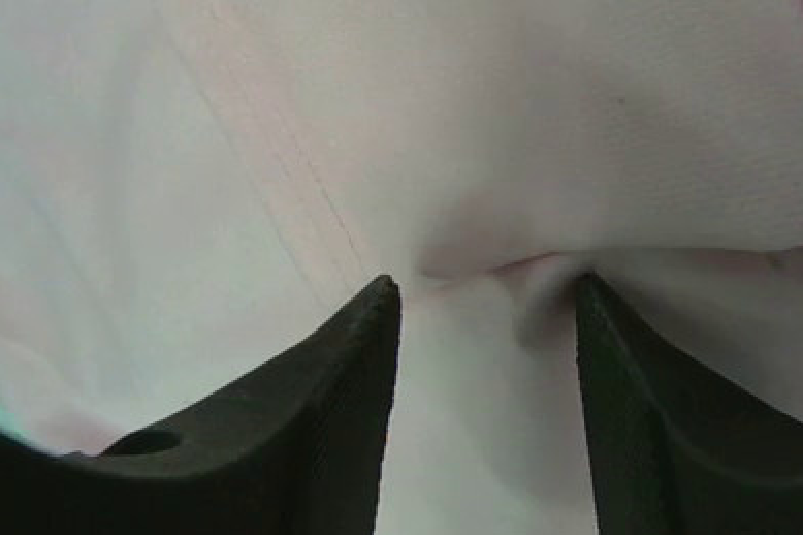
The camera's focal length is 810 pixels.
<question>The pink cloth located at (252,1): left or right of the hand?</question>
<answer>Going by the photo, left.</answer>
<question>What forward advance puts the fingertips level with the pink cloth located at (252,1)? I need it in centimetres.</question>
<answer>Close to 5.7 centimetres.</answer>
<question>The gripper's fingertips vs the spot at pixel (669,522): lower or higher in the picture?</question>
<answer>The gripper's fingertips are higher in the picture.</answer>
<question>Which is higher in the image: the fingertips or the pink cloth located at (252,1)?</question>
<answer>The pink cloth located at (252,1) is higher in the image.</answer>
